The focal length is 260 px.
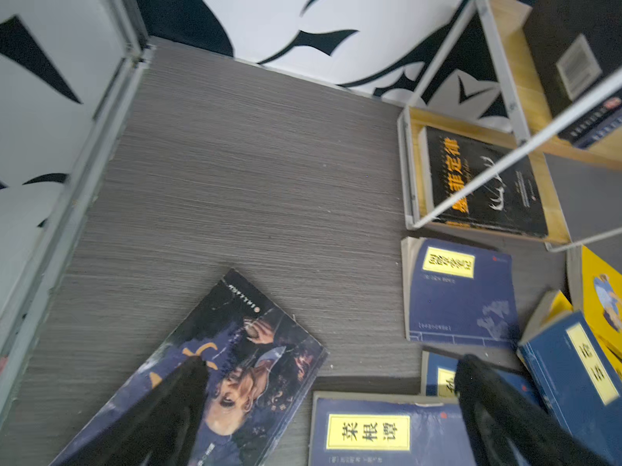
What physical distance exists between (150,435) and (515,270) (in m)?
0.506

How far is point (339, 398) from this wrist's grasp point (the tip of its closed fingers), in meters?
0.223

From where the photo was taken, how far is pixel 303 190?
0.379 metres

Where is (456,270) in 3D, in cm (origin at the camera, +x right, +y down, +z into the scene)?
(20.9, 5.0, 36.2)

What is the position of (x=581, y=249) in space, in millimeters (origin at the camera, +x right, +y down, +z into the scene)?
(478, 28, 427)

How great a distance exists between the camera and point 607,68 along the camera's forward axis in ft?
0.548

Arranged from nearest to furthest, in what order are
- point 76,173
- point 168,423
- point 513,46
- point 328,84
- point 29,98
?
point 168,423 < point 513,46 < point 29,98 < point 76,173 < point 328,84

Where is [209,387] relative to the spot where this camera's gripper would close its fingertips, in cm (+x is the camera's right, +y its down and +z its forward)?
(-10.4, 9.3, 17.3)

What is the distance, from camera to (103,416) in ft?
0.777

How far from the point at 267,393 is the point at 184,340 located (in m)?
0.098

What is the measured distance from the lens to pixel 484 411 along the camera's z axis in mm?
74

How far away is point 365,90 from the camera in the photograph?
497 mm

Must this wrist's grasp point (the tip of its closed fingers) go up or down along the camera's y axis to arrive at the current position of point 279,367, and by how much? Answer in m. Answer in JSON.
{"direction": "down", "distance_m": 0.087}

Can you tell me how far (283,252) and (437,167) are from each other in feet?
0.823

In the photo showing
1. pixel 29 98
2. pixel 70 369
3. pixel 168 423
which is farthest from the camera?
pixel 29 98

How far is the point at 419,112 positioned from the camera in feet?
1.407

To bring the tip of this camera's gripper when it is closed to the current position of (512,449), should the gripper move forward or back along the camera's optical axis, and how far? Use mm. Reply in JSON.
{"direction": "back", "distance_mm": 28}

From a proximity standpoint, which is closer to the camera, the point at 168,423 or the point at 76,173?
the point at 168,423

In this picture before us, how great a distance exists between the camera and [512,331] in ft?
1.195

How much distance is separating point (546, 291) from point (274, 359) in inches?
17.58

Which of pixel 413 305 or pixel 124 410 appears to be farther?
pixel 413 305

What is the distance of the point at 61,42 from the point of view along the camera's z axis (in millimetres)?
328

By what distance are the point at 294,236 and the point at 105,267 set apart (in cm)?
20.9

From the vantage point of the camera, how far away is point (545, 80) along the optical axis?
223 mm

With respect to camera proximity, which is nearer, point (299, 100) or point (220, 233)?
point (220, 233)

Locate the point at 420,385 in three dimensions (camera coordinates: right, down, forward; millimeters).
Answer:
(138, 177, 323)

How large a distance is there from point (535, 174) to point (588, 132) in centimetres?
30.4
